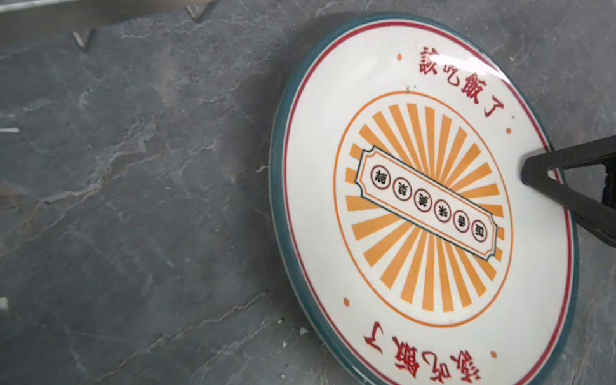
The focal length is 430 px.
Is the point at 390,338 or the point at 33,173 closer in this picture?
the point at 33,173

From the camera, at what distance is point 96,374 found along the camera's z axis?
15.3 centimetres

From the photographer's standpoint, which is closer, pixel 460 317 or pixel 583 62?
pixel 460 317

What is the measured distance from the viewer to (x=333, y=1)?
248mm

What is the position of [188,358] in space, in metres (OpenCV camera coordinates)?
(-0.041, 0.056, 0.165)

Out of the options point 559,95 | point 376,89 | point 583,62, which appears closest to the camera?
point 376,89

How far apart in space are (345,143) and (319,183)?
26 mm

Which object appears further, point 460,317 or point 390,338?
point 460,317

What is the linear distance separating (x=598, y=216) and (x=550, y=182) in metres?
0.033

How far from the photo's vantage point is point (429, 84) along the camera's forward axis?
245 millimetres

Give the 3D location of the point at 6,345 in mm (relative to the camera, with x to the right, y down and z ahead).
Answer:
(-87, 43, 146)

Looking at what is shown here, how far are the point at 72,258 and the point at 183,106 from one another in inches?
2.70

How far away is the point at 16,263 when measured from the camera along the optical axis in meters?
0.152

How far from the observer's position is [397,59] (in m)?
0.235

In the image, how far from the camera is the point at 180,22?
0.658 ft

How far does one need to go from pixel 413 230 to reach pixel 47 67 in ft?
0.548

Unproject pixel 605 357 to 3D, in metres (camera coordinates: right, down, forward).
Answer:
(0.214, 0.111, 0.275)

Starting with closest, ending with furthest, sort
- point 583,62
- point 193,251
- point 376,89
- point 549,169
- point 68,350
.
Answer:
1. point 68,350
2. point 193,251
3. point 376,89
4. point 549,169
5. point 583,62

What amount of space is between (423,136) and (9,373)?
0.650 feet

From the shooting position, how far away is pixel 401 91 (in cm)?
23.7

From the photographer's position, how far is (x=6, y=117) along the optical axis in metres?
0.162

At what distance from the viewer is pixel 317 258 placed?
18.8 centimetres

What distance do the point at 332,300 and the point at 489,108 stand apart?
160 mm
